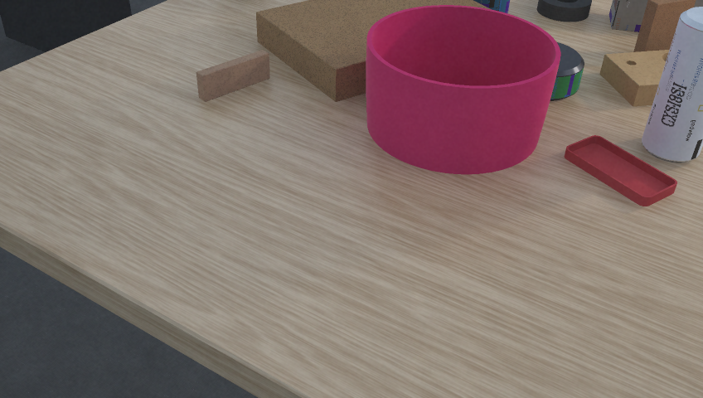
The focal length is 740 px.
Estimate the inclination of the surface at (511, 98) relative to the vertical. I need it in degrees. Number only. 1
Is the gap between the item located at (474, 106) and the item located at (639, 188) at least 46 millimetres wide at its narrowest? No.
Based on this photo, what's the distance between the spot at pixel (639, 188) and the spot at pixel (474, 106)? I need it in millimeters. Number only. 169
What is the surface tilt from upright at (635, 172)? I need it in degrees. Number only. 90
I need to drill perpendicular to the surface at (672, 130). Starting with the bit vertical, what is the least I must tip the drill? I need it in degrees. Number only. 90
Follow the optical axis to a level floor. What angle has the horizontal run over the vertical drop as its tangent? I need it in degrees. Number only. 53
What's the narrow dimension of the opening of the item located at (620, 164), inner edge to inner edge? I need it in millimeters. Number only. 43
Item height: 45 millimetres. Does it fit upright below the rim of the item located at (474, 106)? Yes.
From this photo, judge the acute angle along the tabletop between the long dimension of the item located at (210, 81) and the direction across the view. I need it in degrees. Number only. 42
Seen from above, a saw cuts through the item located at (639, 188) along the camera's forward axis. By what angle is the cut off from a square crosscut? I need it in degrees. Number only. 56
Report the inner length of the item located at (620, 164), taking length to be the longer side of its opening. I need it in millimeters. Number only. 91
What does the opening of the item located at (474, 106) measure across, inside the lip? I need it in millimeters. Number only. 168
